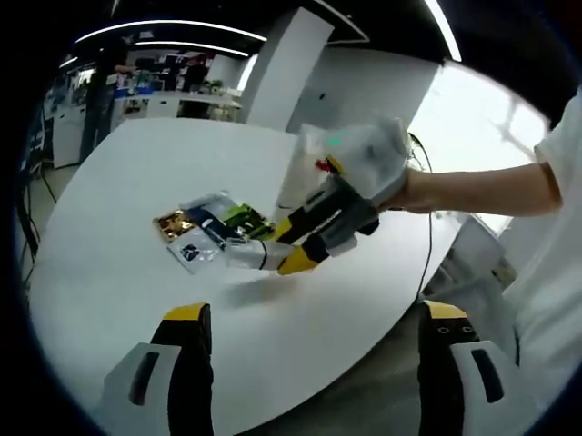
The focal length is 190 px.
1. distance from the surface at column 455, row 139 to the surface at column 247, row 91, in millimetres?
That's roughly 2875 millimetres.
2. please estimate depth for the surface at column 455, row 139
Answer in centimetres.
162.0 centimetres or so.
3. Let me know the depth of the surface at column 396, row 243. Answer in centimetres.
Somewhere near 49.1 centimetres.
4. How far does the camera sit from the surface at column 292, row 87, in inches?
Maybe 91.3 inches.
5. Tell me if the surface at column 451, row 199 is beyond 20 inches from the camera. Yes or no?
No.
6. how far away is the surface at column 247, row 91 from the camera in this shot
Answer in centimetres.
Its depth is about 225.4 centimetres.
